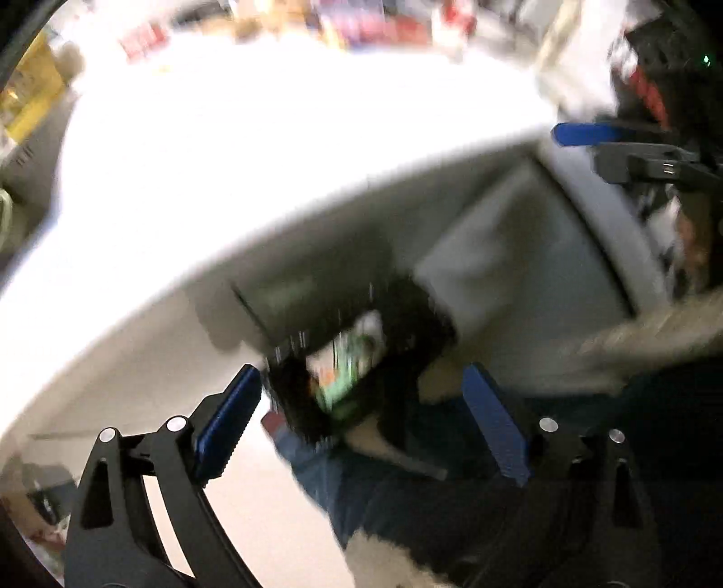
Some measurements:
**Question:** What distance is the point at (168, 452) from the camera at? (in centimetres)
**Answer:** 5.3 cm

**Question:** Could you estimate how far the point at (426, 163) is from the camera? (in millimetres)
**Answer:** 174 mm

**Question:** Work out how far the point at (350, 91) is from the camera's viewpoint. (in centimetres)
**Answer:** 18.5 cm

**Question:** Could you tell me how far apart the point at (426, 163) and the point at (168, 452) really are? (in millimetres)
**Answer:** 206 mm

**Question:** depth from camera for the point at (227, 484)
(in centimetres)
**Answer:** 65.4 cm

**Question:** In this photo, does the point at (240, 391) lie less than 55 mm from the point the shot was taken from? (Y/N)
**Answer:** N

